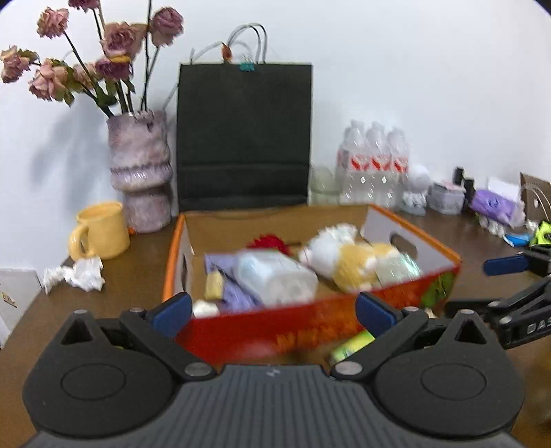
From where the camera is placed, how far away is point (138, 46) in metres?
0.289

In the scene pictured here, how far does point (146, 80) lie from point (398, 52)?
0.628 m

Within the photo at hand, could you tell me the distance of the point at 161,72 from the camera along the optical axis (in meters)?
0.455

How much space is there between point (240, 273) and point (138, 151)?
0.309m

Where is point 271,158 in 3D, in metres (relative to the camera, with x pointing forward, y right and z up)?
(0.472, -0.004, 0.136)

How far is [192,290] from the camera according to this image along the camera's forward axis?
31.6cm

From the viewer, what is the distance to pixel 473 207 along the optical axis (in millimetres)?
572

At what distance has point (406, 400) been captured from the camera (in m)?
0.043

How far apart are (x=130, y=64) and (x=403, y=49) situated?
0.668 metres

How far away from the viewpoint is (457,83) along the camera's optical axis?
570mm

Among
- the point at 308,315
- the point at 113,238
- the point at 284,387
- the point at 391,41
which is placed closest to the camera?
the point at 284,387

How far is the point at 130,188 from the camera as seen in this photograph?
16.79 inches

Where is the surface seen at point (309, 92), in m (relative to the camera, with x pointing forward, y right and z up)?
(0.427, 0.066, 0.256)

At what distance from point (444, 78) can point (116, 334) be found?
913 millimetres

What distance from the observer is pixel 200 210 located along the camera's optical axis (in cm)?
48.3

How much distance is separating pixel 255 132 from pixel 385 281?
340mm

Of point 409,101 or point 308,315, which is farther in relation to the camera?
point 409,101

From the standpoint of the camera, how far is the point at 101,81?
372mm

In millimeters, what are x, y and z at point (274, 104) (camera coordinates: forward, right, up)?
(435, 0, 233)

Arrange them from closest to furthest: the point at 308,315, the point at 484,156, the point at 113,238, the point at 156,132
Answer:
1. the point at 308,315
2. the point at 113,238
3. the point at 156,132
4. the point at 484,156

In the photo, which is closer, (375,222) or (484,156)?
(375,222)

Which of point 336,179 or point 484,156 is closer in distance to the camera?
point 336,179

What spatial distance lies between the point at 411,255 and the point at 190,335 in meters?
0.321
